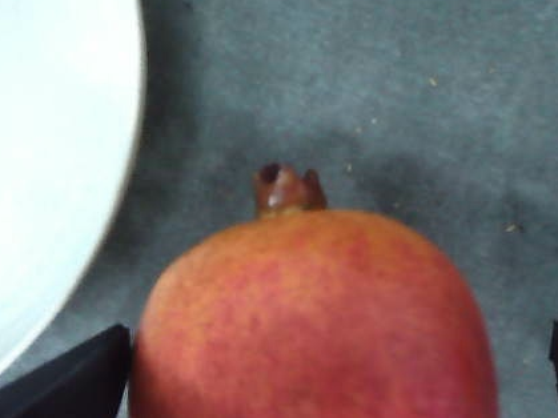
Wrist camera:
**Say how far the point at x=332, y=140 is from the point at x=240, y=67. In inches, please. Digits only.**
1.3

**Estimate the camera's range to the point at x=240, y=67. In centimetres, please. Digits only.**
17.5

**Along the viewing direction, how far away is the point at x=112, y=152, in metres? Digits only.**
0.162

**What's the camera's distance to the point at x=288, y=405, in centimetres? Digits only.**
9.9

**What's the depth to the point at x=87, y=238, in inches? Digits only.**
6.4

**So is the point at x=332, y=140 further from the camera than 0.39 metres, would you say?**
No.

